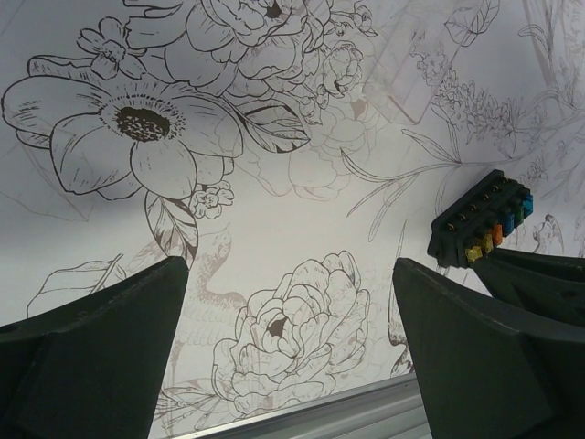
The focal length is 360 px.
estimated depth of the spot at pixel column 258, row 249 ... 9 inches.
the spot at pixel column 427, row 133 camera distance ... 11 inches.
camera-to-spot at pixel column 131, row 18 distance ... 6 inches.
